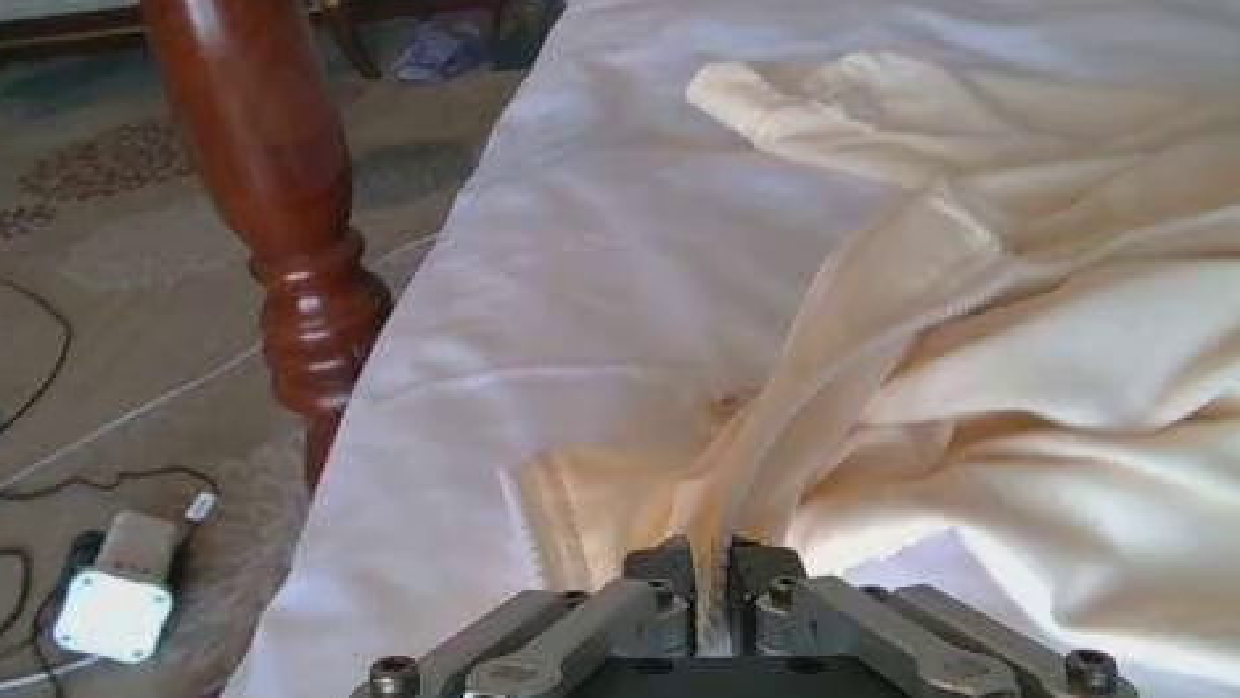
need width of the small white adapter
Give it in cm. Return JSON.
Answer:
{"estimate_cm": 10}
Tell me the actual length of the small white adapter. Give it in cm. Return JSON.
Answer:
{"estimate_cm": 17}
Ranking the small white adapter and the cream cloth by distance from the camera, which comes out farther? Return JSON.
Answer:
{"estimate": "small white adapter"}
